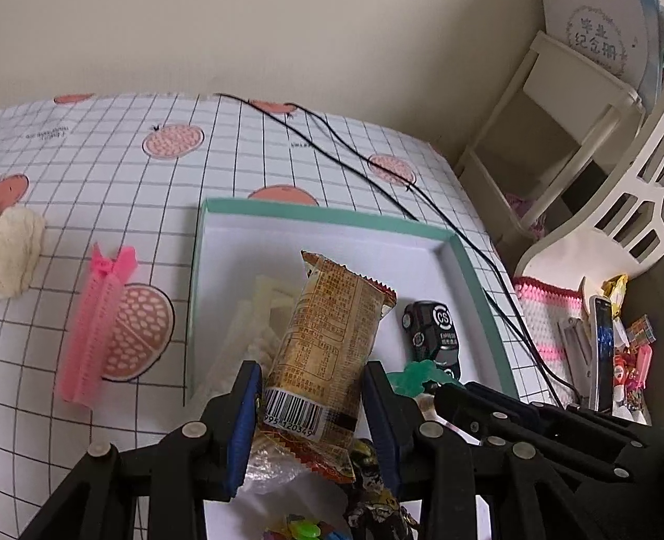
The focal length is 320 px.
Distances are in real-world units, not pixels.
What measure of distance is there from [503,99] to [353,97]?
10.46 inches

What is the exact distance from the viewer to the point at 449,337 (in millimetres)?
215

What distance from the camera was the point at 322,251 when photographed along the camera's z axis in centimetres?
25.8

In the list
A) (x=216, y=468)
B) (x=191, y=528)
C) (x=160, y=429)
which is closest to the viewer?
(x=191, y=528)

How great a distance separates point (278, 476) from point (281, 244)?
0.556 feet

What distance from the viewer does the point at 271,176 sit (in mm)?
300

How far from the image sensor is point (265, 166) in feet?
1.002

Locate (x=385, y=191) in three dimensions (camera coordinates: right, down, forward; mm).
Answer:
(61, -88, 350)

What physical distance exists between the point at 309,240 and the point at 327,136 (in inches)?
7.47

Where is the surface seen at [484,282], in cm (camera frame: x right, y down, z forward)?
(16.7, 1.1, 32.1)

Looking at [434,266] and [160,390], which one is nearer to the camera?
[160,390]

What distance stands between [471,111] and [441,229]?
0.339 m

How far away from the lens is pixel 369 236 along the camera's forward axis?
27.9 centimetres

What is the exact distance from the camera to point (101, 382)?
145mm

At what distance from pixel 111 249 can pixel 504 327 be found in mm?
362

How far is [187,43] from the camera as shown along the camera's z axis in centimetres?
32.0

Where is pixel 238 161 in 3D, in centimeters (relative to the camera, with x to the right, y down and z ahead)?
(-9.2, -10.9, 29.8)

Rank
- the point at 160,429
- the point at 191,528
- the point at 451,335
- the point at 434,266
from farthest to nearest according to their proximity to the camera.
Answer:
the point at 434,266, the point at 451,335, the point at 160,429, the point at 191,528

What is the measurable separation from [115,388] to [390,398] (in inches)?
6.18

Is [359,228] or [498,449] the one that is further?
[359,228]

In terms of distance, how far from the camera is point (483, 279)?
0.323m

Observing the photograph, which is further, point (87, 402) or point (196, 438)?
point (87, 402)

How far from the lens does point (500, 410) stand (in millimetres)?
121
